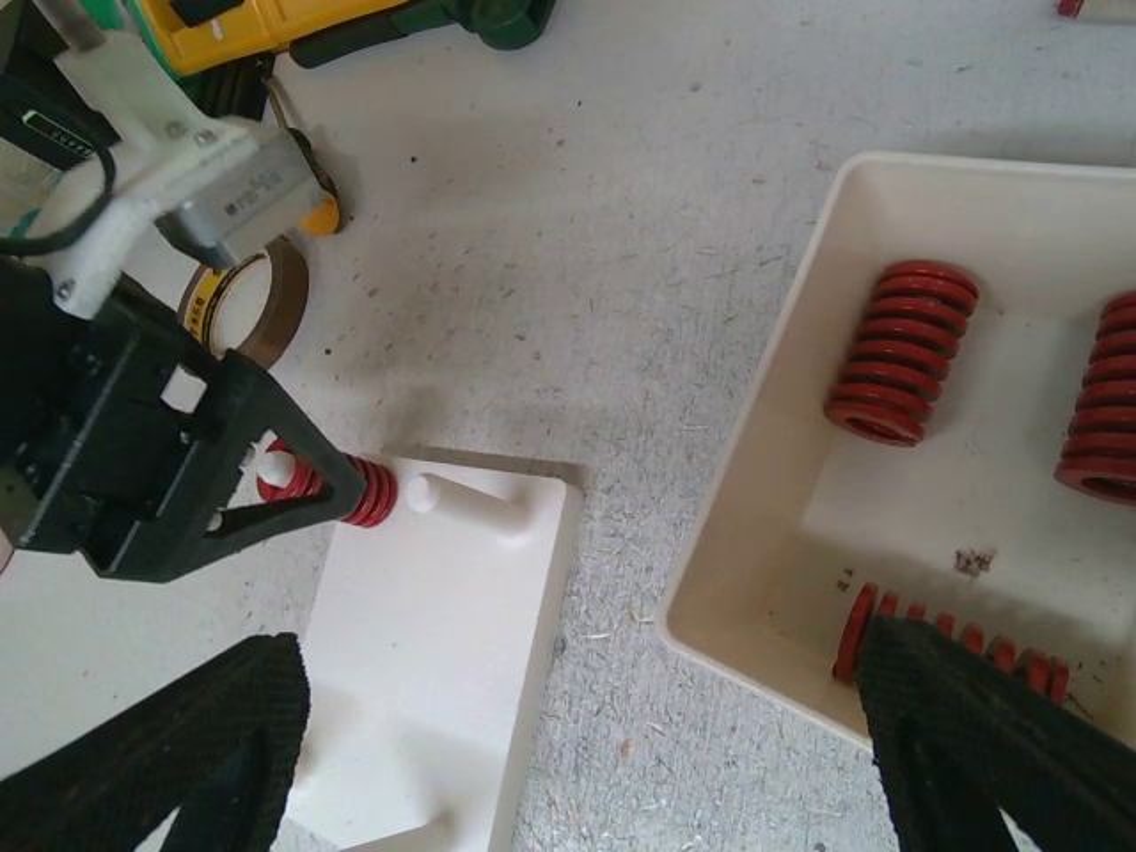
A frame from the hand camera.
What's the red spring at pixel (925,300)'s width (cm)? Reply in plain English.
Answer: The true width of the red spring at pixel (925,300) is 2.8 centimetres.
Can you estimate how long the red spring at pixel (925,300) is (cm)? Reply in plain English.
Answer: The physical length of the red spring at pixel (925,300) comes to roughly 5.7 centimetres.
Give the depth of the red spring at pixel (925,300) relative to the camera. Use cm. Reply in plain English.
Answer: The z-distance from the camera to the red spring at pixel (925,300) is 20.7 centimetres.
